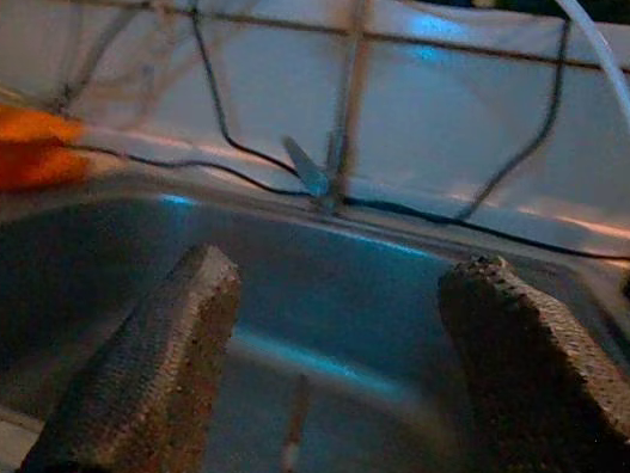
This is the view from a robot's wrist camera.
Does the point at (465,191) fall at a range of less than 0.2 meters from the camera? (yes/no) No.
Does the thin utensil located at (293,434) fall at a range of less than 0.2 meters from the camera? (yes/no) No.
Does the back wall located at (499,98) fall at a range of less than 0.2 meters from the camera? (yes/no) No.
